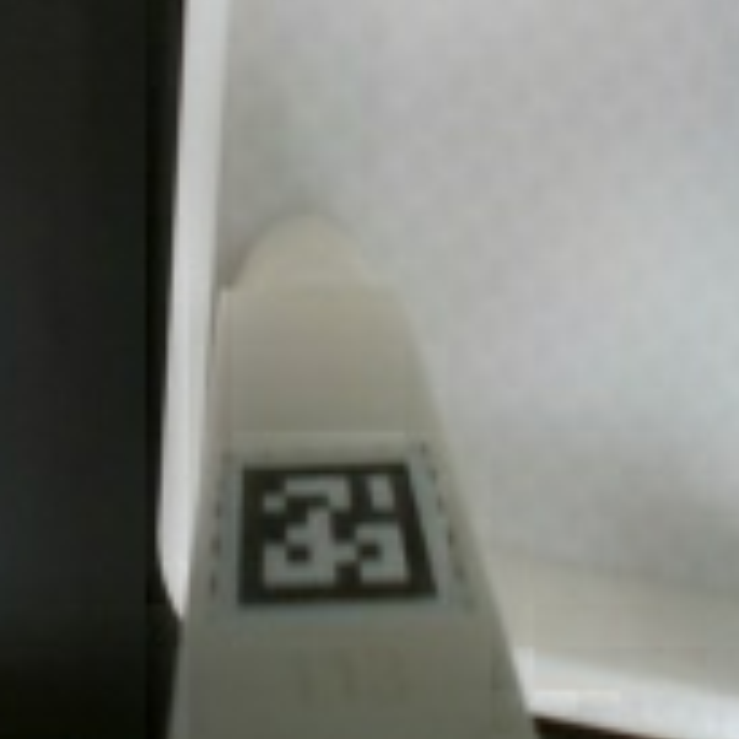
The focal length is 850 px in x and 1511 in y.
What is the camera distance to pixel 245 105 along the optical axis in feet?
0.542

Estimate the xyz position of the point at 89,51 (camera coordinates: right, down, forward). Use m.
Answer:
(-0.054, -0.035, 0.161)

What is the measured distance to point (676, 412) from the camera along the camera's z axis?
18.7 centimetres

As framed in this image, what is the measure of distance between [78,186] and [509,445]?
0.094 metres

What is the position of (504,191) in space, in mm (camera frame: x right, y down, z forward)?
(27, -20, 174)

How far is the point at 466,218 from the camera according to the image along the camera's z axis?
174mm

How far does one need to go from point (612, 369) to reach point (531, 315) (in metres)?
0.019

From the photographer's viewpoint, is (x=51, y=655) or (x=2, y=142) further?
(x=51, y=655)

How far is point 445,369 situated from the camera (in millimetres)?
179

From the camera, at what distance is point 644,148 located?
17.6 cm

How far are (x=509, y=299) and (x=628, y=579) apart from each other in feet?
0.150

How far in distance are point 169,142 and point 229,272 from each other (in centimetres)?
1.9

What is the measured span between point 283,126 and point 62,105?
1.71 inches

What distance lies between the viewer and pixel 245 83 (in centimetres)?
16.4

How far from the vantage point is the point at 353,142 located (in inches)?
6.65

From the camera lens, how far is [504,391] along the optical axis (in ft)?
0.597

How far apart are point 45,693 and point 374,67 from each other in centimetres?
10.5

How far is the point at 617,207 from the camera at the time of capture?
178mm

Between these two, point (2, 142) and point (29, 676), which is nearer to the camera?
point (2, 142)

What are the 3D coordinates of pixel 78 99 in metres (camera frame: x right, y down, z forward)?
(-0.057, -0.030, 0.162)
